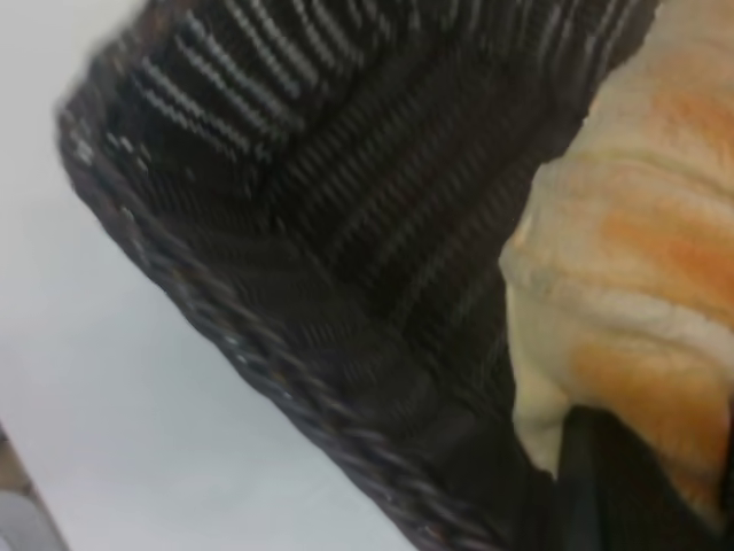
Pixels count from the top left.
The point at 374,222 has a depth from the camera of 0.31 metres.
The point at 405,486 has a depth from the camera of 0.19 metres.
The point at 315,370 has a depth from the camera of 0.21 metres.
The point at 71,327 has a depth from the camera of 0.32 metres.
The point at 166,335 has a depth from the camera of 0.31 metres.
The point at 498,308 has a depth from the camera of 0.29 metres.
